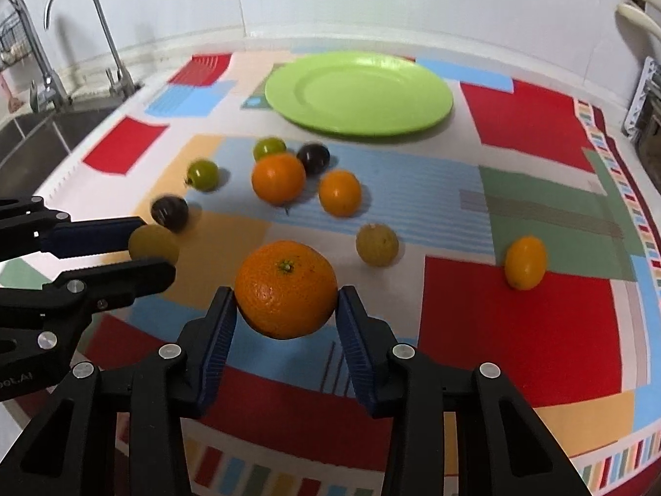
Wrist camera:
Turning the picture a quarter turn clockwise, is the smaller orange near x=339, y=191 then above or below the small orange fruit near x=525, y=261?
Above.
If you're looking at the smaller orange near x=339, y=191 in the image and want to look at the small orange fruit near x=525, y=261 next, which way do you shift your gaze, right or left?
Right.
